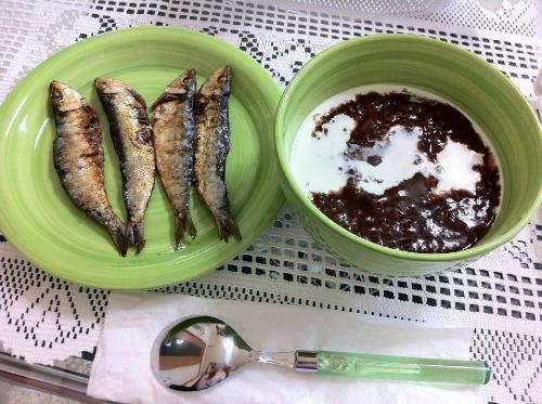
(1) Depth reading at the fish fin @ column 118, row 237? Report lengths in m. Reply in plain English.
Solution: From the look of it, the fish fin @ column 118, row 237 is 0.458m from the camera.
(2) How wide does the hand have to open to take the green spoon handle? Report lengths in m. Reply in plain English.
Solution: The real-world width of the green spoon handle is close to 0.013m.
(3) From the image, estimate how long the green spoon handle really is. Report lengths in m. Reply in plain English.
Solution: Based on the photo, the length of the green spoon handle is estimated at 0.112m.
(4) how long the spoon in real life
Report lengths in m. Reply in plain English.
Solution: A ruler laid along the spoon would read about 0.193m.
